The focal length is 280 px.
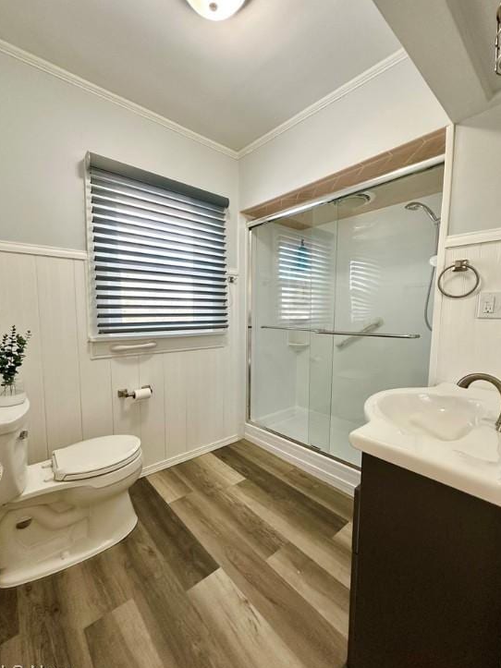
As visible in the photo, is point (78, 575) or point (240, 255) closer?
point (78, 575)

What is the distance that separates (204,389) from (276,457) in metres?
0.79

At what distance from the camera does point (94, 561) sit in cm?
126

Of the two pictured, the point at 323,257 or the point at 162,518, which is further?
the point at 323,257

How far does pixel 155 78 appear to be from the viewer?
5.09 ft

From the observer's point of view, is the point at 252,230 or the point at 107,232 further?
the point at 252,230

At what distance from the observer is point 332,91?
1647 millimetres

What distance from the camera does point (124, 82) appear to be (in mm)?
1581

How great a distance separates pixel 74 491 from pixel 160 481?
27.9 inches

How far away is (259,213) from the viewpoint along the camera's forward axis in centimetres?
234

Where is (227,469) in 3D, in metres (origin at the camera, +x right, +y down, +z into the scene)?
(-0.17, 1.00, 2.02)

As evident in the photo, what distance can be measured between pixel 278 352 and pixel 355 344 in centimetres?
72

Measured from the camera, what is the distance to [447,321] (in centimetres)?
134

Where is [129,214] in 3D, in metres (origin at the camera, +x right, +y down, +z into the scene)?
(-0.75, -0.74, 1.74)

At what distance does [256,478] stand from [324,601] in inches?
34.1

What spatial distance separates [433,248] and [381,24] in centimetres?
142

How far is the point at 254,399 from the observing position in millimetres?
2558

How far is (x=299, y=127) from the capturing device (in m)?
1.85

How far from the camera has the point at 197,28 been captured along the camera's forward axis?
1277mm

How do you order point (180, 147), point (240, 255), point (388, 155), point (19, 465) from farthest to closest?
point (240, 255) > point (180, 147) > point (388, 155) > point (19, 465)

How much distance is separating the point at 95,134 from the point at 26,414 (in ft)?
5.17

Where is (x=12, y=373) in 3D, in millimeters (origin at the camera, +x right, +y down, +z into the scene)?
(-1076, 181, 1234)

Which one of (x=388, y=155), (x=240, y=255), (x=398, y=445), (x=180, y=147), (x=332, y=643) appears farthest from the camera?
(x=240, y=255)
